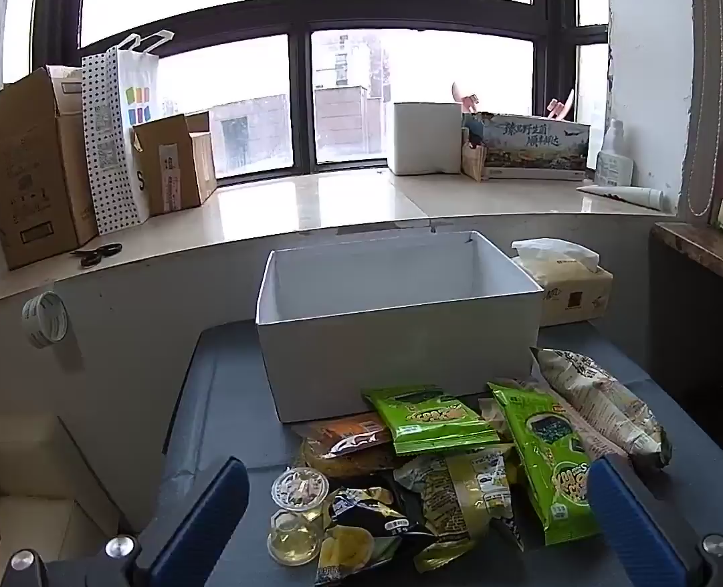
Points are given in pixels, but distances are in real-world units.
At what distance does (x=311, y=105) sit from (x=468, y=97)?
414 millimetres

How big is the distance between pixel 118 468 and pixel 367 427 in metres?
0.714

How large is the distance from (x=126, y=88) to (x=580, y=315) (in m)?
0.972

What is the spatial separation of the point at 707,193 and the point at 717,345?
0.534 m

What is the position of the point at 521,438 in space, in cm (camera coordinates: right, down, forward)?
(12.1, 11.0, 28.3)

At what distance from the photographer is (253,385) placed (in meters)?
0.481

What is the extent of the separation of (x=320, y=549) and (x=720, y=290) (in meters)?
1.088

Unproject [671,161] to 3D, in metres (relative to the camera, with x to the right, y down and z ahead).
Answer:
(0.629, -0.302, 0.648)

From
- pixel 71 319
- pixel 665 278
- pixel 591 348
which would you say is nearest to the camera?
pixel 591 348

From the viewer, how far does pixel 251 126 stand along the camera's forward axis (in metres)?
1.040

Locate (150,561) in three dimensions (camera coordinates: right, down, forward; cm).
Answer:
(-4.6, 5.2, 6.3)

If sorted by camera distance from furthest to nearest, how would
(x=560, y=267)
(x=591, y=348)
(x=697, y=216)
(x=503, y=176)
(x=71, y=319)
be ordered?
(x=503, y=176) > (x=697, y=216) > (x=71, y=319) > (x=560, y=267) > (x=591, y=348)

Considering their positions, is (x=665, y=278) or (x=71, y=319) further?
(x=665, y=278)

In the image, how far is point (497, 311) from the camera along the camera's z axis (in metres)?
0.390

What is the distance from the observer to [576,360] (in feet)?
1.240

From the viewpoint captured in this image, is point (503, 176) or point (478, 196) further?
point (503, 176)

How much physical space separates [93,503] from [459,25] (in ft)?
4.868

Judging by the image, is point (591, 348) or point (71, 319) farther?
point (71, 319)

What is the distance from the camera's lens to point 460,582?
239mm

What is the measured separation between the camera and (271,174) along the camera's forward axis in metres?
1.078

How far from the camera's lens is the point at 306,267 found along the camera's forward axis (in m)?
0.561

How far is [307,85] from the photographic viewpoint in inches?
39.03

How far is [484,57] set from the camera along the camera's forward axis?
1.032 metres
